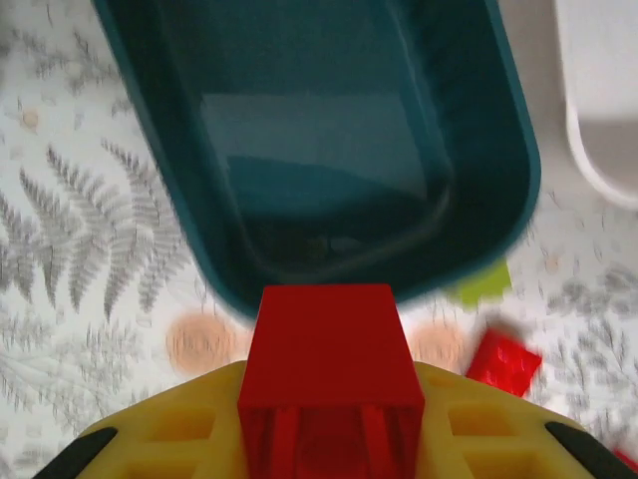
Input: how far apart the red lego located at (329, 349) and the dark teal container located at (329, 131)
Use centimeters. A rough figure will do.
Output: They're about 18 cm apart.
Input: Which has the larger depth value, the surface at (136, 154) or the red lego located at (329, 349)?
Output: The surface at (136, 154) is more distant.
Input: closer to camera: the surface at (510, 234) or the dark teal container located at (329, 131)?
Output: The closer one is the surface at (510, 234).
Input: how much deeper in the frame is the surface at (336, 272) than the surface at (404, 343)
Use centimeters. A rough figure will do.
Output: The surface at (336, 272) sits 15 cm further back.
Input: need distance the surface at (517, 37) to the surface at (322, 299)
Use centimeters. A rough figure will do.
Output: About 24 cm, straight-line.
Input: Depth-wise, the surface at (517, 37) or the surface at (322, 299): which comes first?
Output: The surface at (322, 299), it seems.
